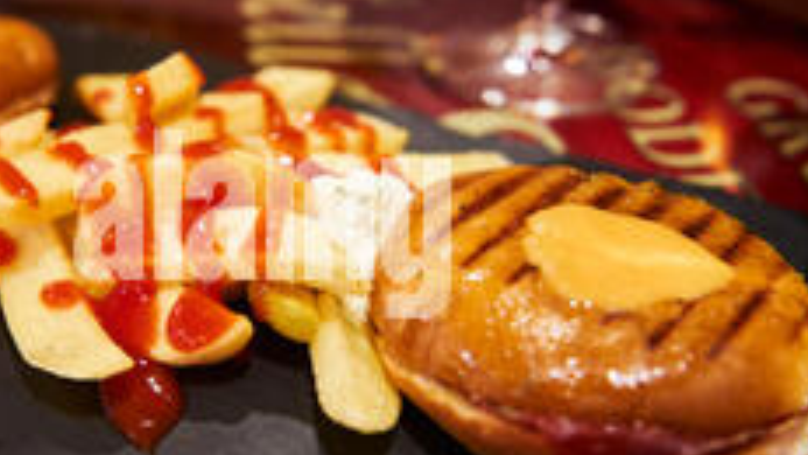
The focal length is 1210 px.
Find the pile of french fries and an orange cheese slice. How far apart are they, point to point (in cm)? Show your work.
Pile of french fries: at (85, 215), depth ~ 25.1 cm
Orange cheese slice: at (620, 257), depth ~ 22.9 cm
Offset across the image ~ 10.5 cm
Depth offset = 25.1 - 22.9 = 2.2 cm
Total distance = sqrt(offset across the image**2 + depth offset**2) = sqrt(10.5**2 + 2.2**2) = 10.7 cm
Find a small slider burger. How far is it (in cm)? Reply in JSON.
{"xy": [617, 341], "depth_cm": 21.4}
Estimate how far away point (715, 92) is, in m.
0.367
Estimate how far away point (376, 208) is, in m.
0.251
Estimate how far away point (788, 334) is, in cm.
21.7
